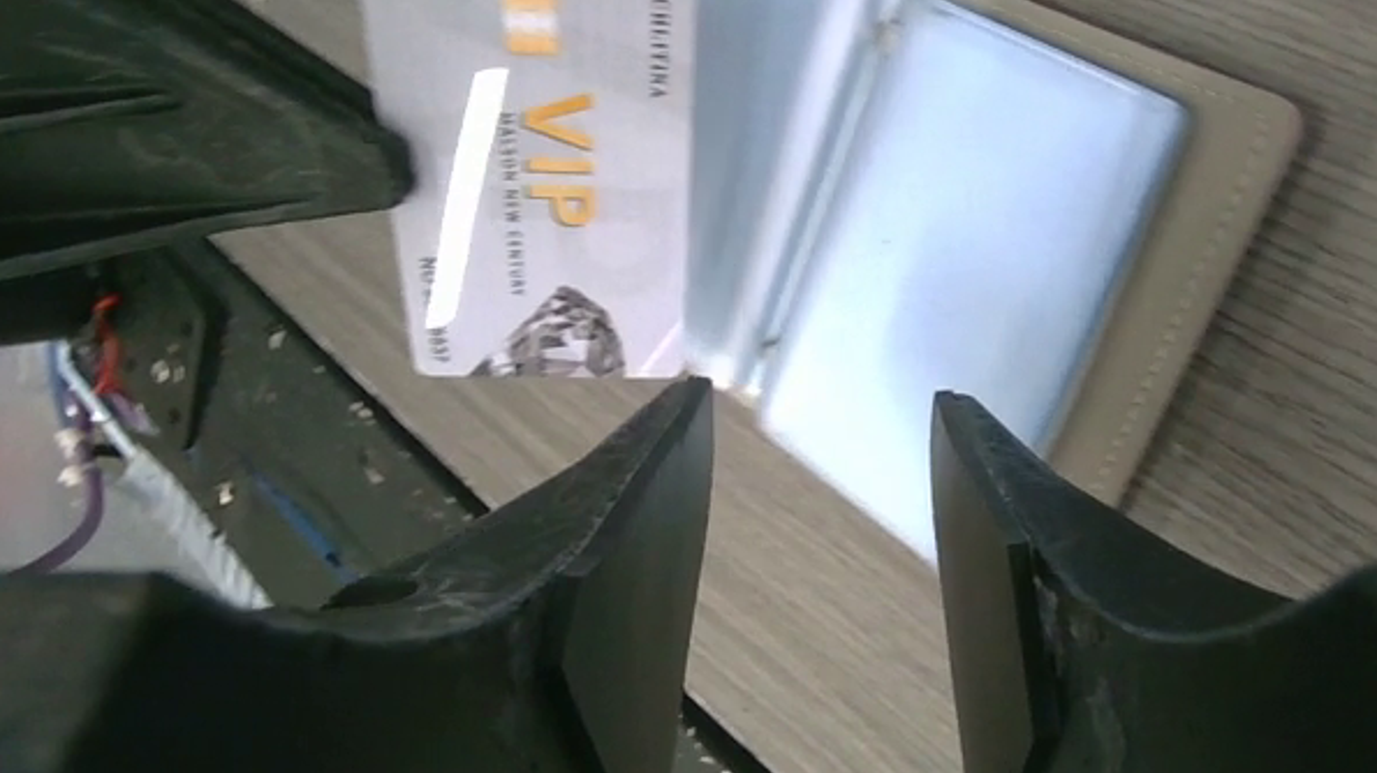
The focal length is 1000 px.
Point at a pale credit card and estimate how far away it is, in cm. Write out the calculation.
Location: (528, 49)
Endpoints: (417, 164), (688, 164)
Size in the image = 688 - 417 = 271 px
True size ≈ 4.8 cm
Distance = focal length × true size / size in the image = 1000 × 4.8 / 271 = 17.7 cm
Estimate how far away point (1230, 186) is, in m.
0.166
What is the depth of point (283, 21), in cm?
33.0
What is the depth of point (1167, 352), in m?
0.175
